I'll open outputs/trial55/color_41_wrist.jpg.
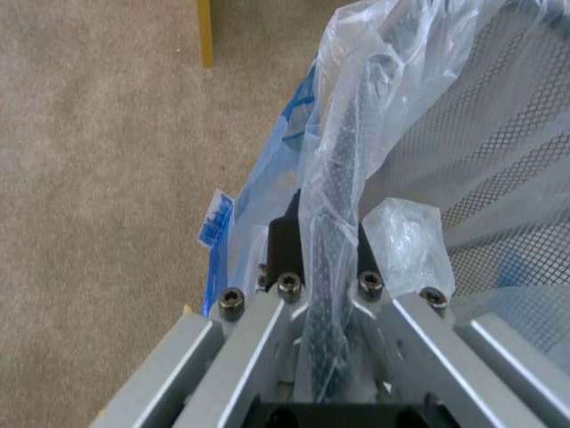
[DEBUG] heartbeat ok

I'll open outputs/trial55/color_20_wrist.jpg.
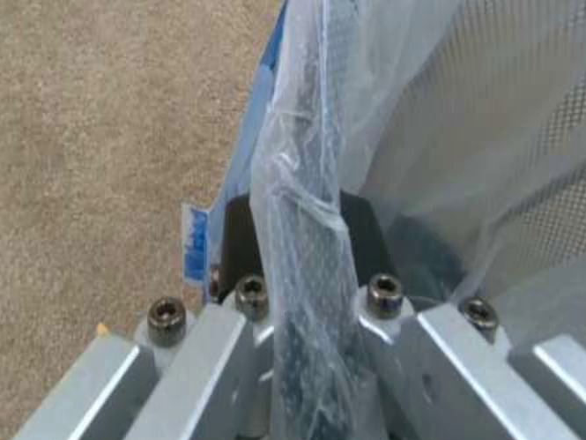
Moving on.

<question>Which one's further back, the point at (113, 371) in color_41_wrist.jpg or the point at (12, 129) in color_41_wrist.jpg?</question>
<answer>the point at (12, 129) in color_41_wrist.jpg</answer>
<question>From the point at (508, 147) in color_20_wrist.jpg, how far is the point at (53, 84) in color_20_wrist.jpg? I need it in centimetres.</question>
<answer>33.0 cm</answer>
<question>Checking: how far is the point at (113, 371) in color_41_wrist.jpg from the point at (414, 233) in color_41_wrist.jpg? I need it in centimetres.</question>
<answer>42.7 cm</answer>
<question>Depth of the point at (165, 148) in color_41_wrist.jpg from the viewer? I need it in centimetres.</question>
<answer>55.2 cm</answer>
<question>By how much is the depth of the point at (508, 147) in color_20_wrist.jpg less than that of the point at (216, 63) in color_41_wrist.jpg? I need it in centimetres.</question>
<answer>41.5 cm</answer>
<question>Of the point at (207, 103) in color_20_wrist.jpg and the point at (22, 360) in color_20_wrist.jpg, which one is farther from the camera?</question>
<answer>the point at (207, 103) in color_20_wrist.jpg</answer>
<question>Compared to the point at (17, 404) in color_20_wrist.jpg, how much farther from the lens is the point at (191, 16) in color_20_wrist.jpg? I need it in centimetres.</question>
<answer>9.2 cm</answer>
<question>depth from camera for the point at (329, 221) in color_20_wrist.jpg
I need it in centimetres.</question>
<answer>10.6 cm</answer>
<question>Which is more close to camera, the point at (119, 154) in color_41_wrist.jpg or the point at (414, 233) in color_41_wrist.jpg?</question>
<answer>the point at (414, 233) in color_41_wrist.jpg</answer>
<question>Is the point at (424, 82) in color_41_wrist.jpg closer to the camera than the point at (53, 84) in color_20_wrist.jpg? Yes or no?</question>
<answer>yes</answer>
